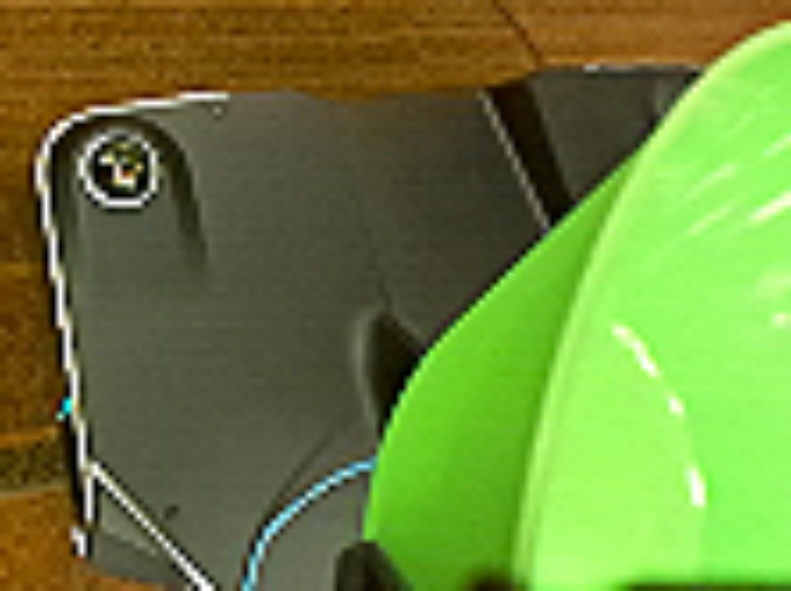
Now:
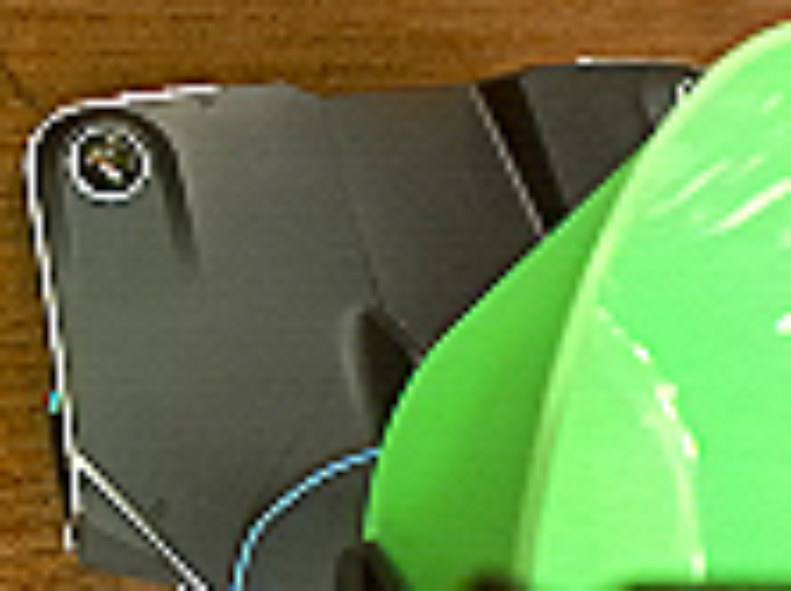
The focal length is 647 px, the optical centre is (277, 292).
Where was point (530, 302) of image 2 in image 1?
on the gripper
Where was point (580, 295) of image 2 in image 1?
on the gripper
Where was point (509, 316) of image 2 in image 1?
on the gripper
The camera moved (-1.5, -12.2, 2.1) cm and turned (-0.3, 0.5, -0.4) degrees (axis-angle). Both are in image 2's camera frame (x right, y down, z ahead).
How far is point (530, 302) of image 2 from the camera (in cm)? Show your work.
Match in image 1: it moves with the camera, so can't triangulate
Depth by eye ~ 12.4 cm
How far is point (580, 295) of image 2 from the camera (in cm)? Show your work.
Match in image 1: it moves with the camera, so can't triangulate
Depth by eye ~ 10.8 cm
